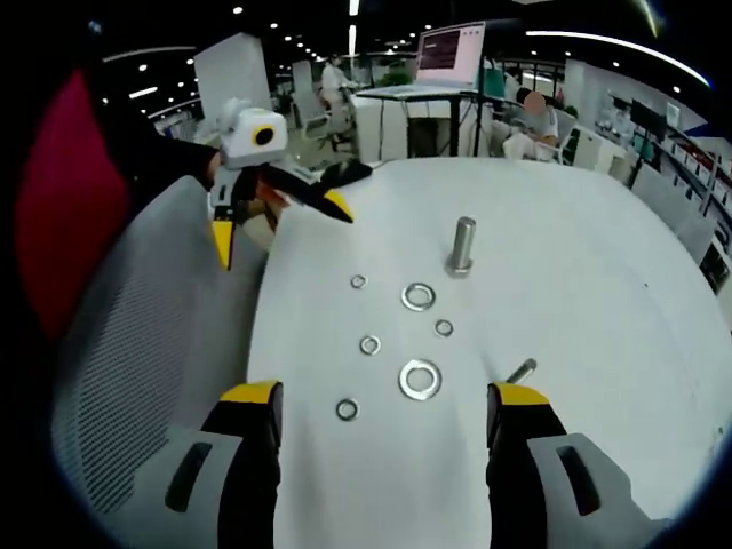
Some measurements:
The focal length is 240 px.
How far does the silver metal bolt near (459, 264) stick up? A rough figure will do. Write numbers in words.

Three inches.

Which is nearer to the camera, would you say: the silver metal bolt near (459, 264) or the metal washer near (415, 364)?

The metal washer.

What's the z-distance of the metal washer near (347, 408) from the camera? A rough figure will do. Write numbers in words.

Seven inches.

